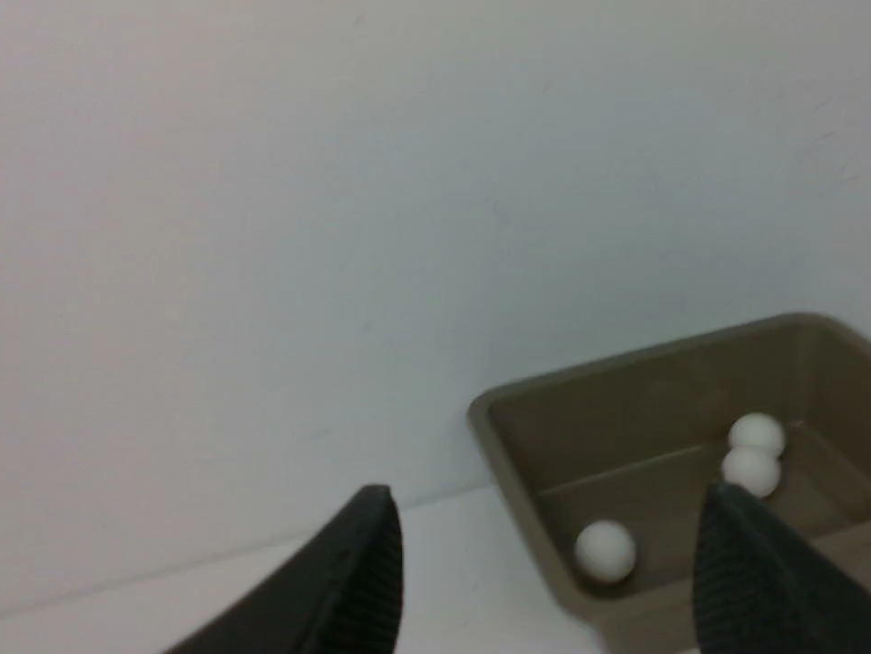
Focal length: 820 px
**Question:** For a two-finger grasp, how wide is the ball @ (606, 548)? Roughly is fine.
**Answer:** around 4 cm

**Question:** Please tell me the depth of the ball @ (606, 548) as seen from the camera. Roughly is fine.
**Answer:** around 54 cm

